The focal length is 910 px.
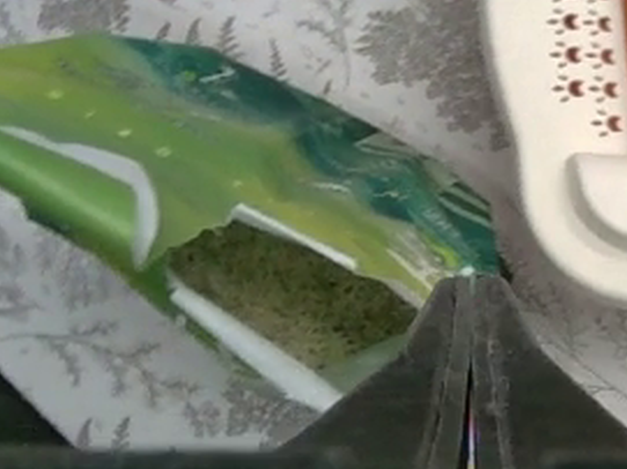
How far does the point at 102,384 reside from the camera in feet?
1.672

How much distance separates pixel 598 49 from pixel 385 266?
6.70 inches

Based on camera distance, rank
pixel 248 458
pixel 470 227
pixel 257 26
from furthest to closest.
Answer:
pixel 257 26, pixel 470 227, pixel 248 458

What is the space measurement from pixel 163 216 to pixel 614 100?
9.06 inches

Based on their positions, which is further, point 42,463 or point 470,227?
point 470,227

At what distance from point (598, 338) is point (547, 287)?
0.038m

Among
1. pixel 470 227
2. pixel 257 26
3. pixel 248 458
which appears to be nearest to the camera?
pixel 248 458

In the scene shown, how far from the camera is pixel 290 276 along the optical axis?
1.005 feet

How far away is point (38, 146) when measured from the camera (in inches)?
8.63

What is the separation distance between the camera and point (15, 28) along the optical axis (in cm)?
56.6

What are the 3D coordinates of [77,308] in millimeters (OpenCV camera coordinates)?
(-124, 39, 521)

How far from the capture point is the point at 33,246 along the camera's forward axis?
1.752 ft

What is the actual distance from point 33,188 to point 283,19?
1.129 ft

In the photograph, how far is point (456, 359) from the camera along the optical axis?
0.106 metres

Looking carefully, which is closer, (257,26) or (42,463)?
(42,463)

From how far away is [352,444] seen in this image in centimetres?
8.3

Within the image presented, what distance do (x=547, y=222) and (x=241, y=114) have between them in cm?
13.1

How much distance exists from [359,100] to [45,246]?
0.623ft

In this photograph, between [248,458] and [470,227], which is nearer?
[248,458]

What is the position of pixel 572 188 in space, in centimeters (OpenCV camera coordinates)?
(10.7, -1.9, 36.6)

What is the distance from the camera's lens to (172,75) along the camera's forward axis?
379 millimetres

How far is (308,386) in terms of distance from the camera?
27.9 cm

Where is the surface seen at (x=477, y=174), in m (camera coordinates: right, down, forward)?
(0.090, -0.033, 0.493)
